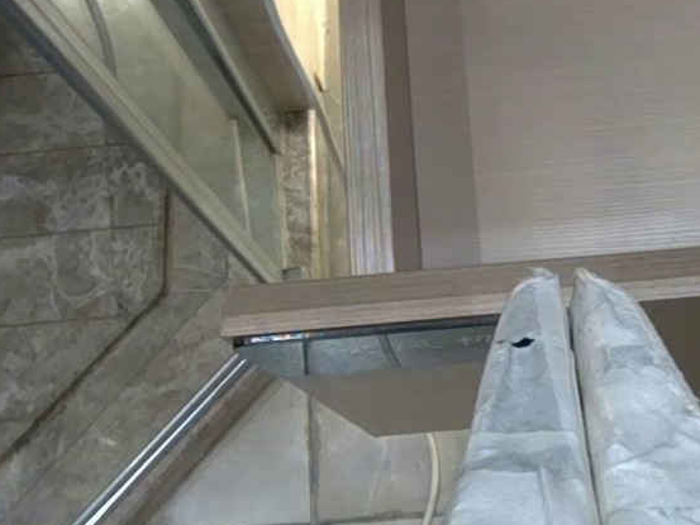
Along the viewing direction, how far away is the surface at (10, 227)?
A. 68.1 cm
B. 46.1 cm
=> A
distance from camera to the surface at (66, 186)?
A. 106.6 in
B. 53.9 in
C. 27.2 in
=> C
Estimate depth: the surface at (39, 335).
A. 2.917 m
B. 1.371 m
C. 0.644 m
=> C
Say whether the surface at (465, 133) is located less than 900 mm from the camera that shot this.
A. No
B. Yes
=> B
